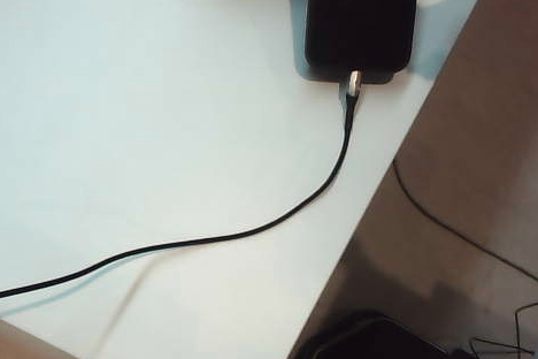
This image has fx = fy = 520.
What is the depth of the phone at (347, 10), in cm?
39.7
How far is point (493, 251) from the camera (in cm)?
116.0
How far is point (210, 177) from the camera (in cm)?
38.6
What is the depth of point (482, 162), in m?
1.20
